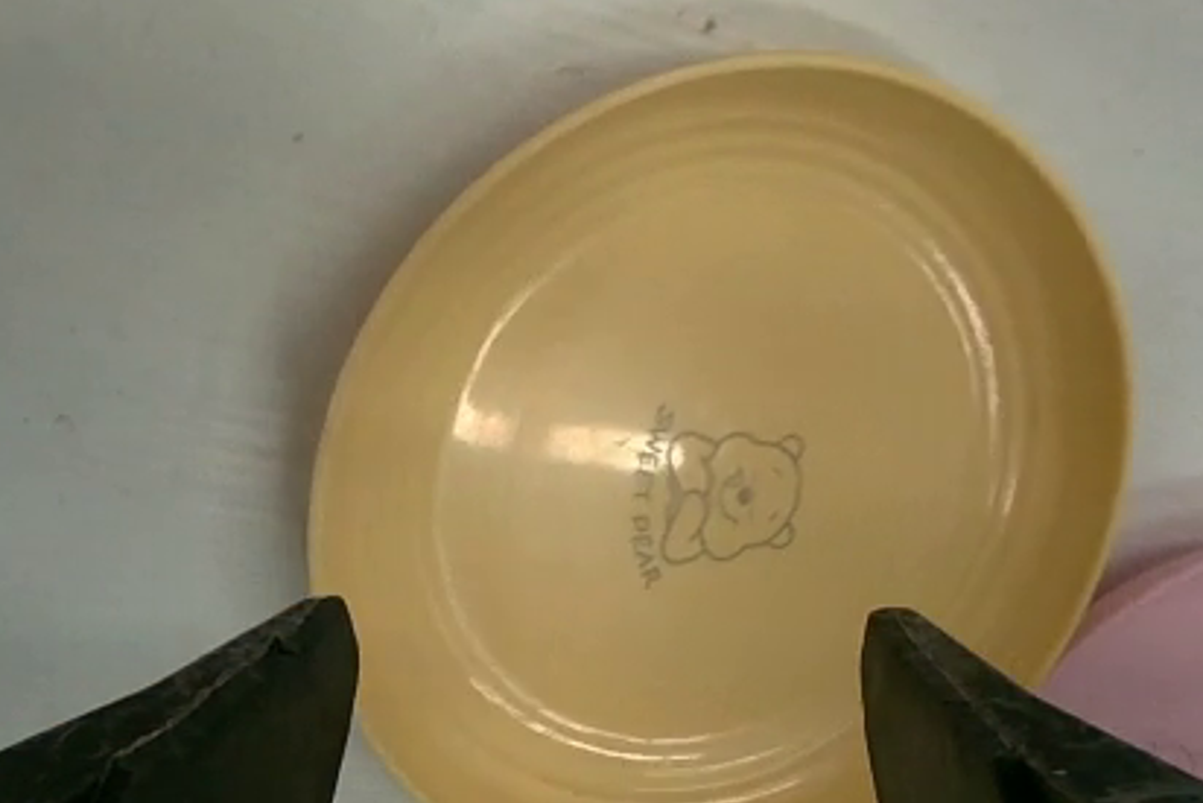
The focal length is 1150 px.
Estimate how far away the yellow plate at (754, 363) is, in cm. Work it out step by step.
Actual span: about 19.3 cm
Edges: (392, 769), (1039, 169)
Apparent span = sqrt((1039 - 392)^2 + (769 - 169)^2) = 882 px
Depth = focal length * actual span / apparent span = 1150 * 19.3 / 882 = 25.2 cm
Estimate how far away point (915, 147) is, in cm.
25.0
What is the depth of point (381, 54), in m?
0.222
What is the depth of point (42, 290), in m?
0.213
